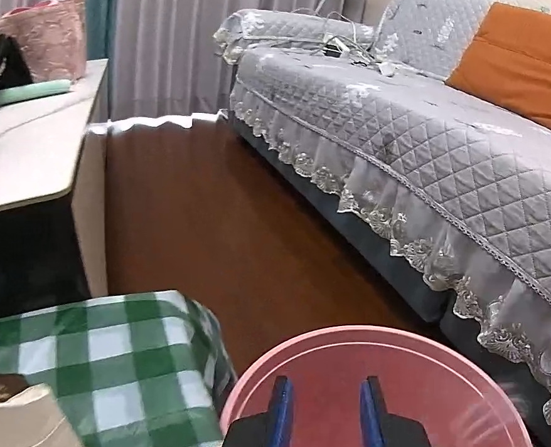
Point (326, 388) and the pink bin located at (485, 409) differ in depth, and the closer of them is the pink bin located at (485, 409).
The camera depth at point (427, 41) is 1.41m.
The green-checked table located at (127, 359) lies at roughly 0.24m from the camera.
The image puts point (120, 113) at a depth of 1.88m.
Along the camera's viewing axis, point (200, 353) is 0.28m out.
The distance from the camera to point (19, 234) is 0.24m.
